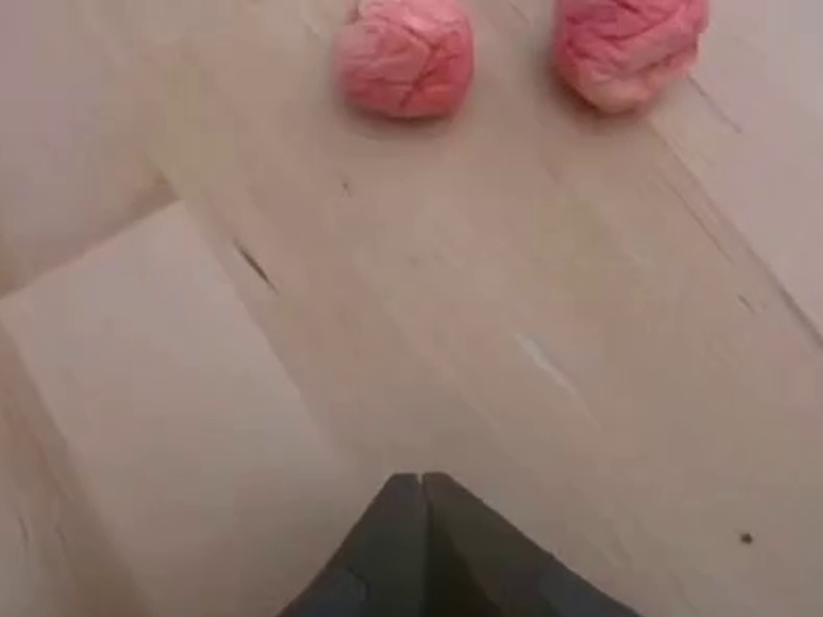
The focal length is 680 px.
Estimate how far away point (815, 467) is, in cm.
12.6
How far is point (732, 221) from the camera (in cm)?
13.7
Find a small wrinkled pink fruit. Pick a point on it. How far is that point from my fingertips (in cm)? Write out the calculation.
Where the fingertips would meet: at (428, 493), depth ≈ 10.9 cm
Small wrinkled pink fruit: at (405, 38), depth ≈ 12.5 cm
Ahead = object depth − fingertip depth = 12.5 − 10.9 = 1.6 cm
Right of the fingertips ≈ -0.3 cm
Down from the fingertips ≈ -8.2 cm
Total distance = √(ahead² + right² + down²) = √(1.6² + (-0.3)² + (-8.2)²) = 8.4 cm
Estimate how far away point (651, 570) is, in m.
0.120
